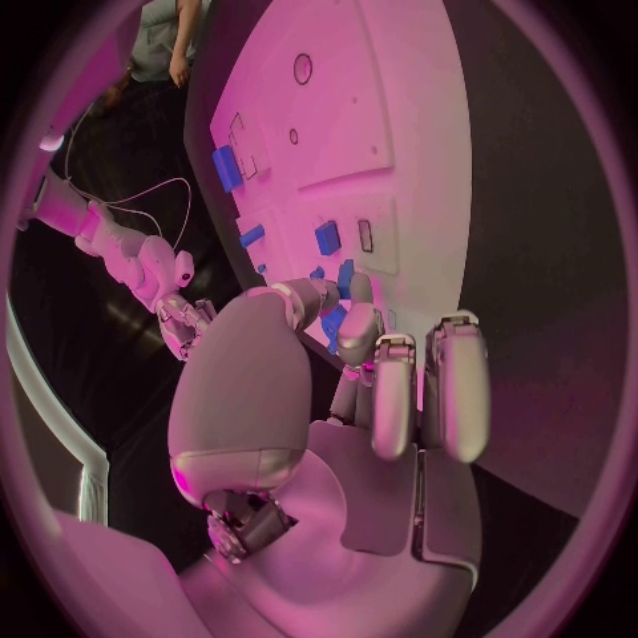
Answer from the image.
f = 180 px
The distance from the camera to pixel <251, 253> is 34.1 centimeters.
Pixel <412, 200> has a depth from the camera of 10.2 centimeters.
Of pixel <344, 149> and pixel <270, 250>, the lower depth value goes to pixel <344, 149>.
Along the camera's viewing axis, pixel <251, 180> is 22.5 centimeters out.
Pixel <338, 172> appears at a camera distance of 12.3 centimeters.
Pixel <435, 315> sits 13.5 centimeters from the camera.
